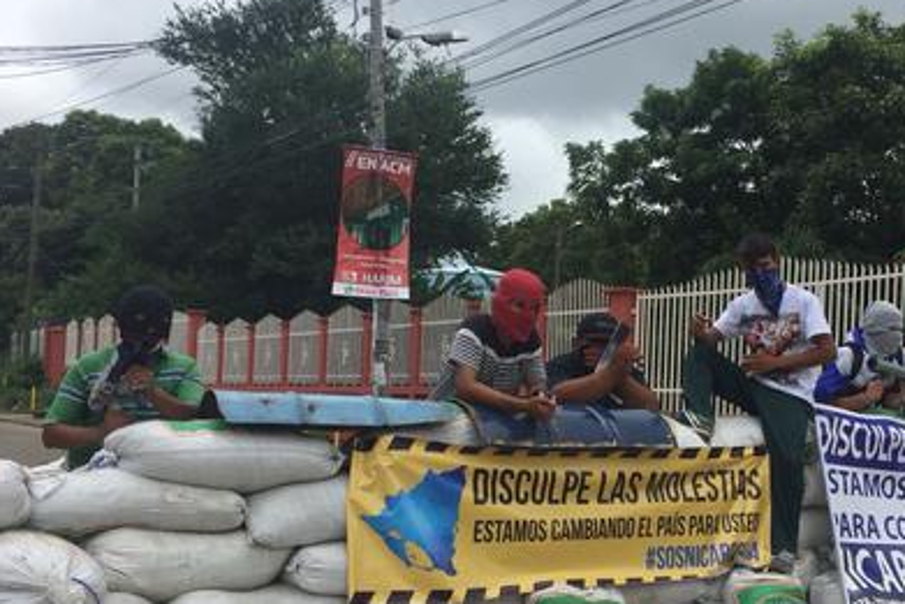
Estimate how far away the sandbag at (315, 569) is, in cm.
412.5
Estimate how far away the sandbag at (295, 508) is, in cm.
415.6
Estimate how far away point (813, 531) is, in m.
5.633
